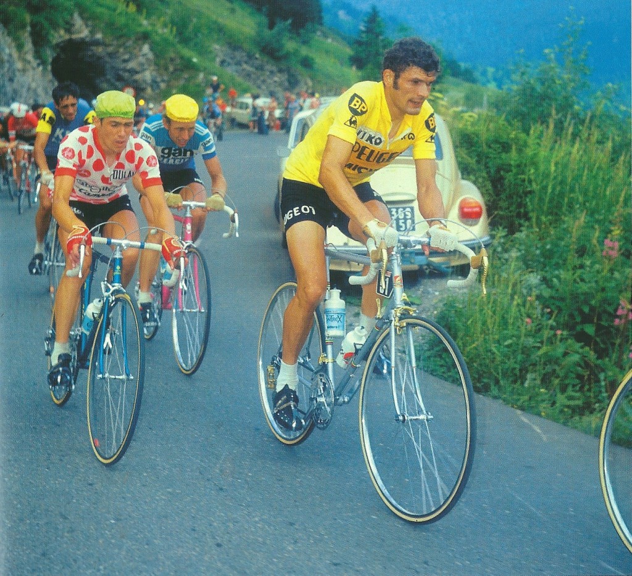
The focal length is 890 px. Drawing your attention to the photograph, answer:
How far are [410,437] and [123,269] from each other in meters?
2.80

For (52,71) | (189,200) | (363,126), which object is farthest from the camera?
(52,71)

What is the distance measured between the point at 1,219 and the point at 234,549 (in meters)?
12.9

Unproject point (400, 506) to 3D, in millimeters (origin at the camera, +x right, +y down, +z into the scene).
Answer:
(391, 1012, 4137)

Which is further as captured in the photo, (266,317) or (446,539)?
(266,317)

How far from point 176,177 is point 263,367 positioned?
9.04ft

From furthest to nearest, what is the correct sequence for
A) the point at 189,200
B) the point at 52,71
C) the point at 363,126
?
the point at 52,71 > the point at 189,200 > the point at 363,126

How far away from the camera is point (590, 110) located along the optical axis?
1428 cm

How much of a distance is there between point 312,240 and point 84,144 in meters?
1.67

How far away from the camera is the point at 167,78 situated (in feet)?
184

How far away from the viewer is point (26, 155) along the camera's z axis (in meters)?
17.0

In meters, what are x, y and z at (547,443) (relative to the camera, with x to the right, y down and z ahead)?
(1.44, 0.97, 5.54)

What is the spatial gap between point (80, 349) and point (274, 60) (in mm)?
65529

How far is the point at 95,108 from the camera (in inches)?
209

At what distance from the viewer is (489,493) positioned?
15.1ft

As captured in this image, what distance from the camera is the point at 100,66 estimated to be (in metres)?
52.6

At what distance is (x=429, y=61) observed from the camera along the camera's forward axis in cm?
430

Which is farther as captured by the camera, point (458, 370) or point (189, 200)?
point (189, 200)

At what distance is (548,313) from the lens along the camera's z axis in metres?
8.34

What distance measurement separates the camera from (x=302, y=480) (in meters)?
4.68

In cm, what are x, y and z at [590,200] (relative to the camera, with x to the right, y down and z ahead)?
(339, -108, 1100)

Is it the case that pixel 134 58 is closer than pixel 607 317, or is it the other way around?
pixel 607 317

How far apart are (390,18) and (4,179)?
1234 cm
